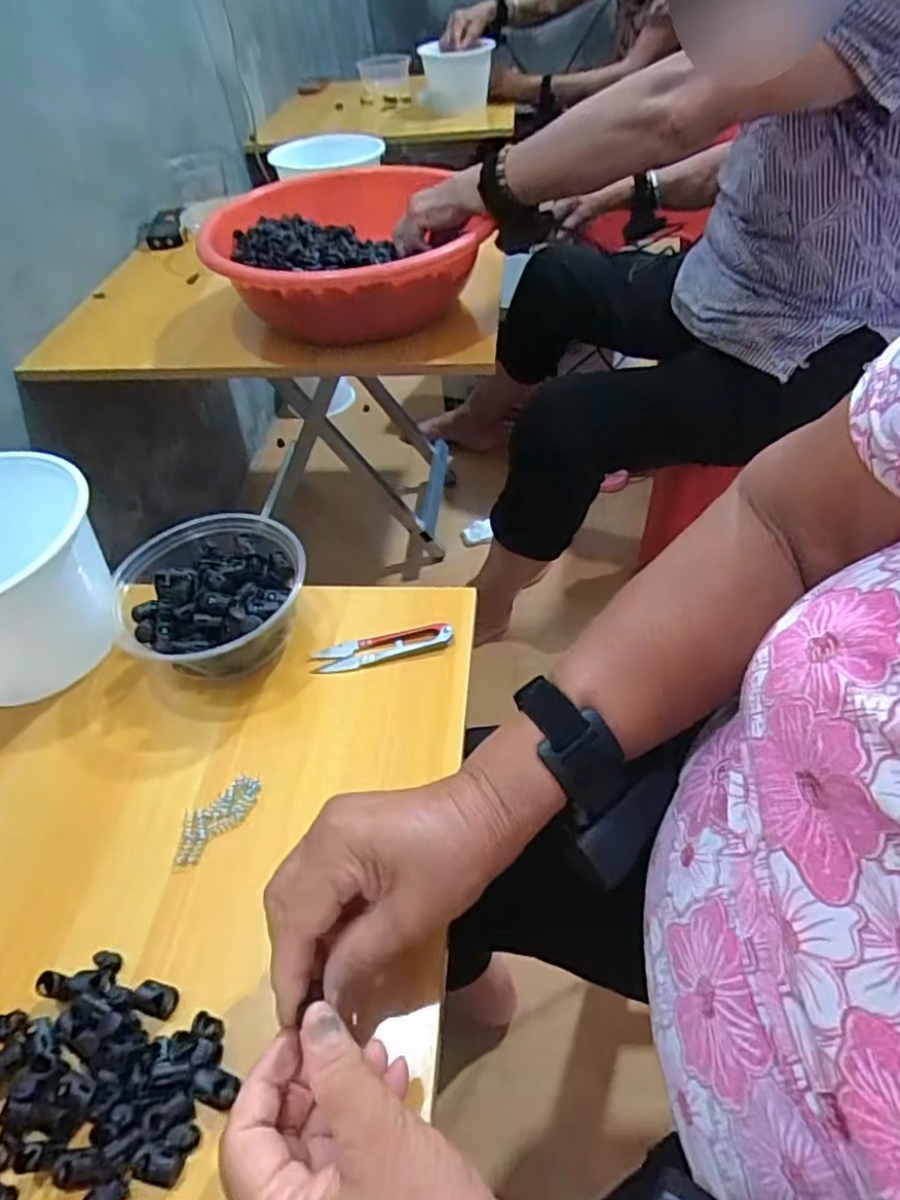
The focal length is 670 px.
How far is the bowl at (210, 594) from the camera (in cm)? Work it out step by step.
Endpoints: (114, 580), (305, 580)
Actual size: about 13.9 cm
Apparent size = 305 - 114 = 191 px
Depth = focal length * actual size / apparent size = 670 * 13.9 / 191 = 48.8 cm
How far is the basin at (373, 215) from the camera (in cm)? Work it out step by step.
Endpoints: (203, 264), (492, 224)
Actual size: about 35.1 cm
Apparent size = sqrt((492 - 203)^2 + (264 - 224)^2) = 292 px
Depth = focal length * actual size / apparent size = 670 * 35.1 / 292 = 80.5 cm
